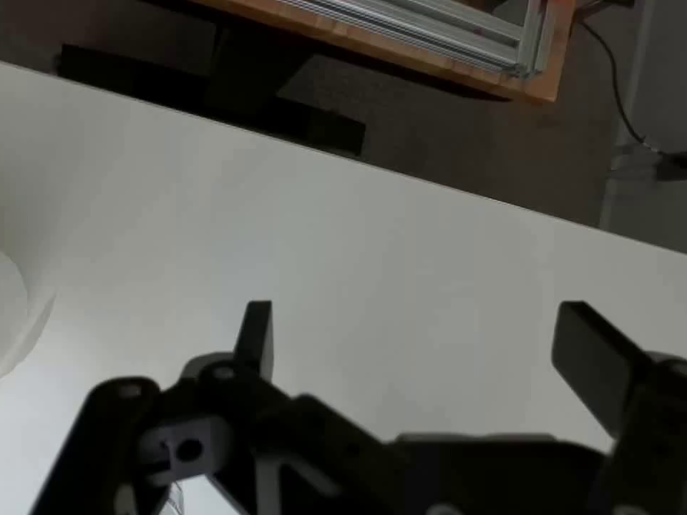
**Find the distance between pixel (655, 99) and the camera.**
140.5 centimetres

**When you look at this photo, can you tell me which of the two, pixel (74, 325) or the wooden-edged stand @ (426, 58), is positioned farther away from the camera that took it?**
the wooden-edged stand @ (426, 58)

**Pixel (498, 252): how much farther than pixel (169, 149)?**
9.8 centimetres

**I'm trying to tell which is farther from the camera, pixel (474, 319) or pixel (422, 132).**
pixel (422, 132)

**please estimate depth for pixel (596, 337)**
13.9 centimetres

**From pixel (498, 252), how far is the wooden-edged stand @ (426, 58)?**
19.2 centimetres

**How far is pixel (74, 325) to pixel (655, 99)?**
150.0 centimetres

